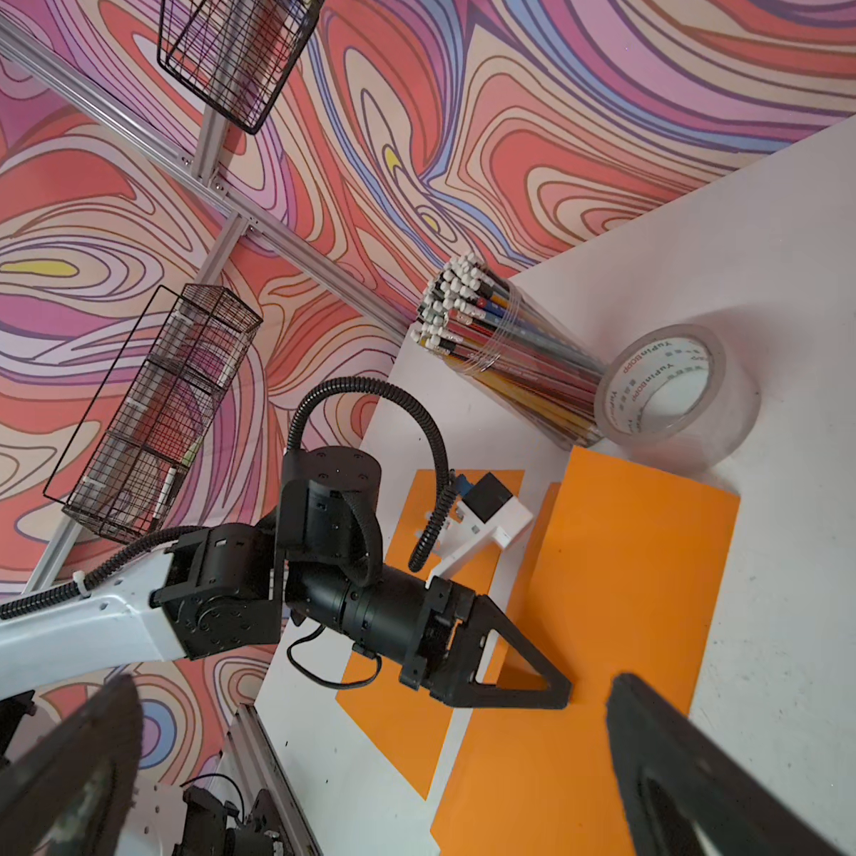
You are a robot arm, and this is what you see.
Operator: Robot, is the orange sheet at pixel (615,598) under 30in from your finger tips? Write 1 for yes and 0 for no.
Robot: 1
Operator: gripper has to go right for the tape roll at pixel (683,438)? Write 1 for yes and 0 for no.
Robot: 1
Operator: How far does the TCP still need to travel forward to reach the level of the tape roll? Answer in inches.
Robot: 9.2in
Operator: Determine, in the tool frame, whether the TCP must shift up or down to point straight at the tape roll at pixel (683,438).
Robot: down
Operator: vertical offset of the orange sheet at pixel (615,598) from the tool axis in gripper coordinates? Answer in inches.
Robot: down: 5.9in
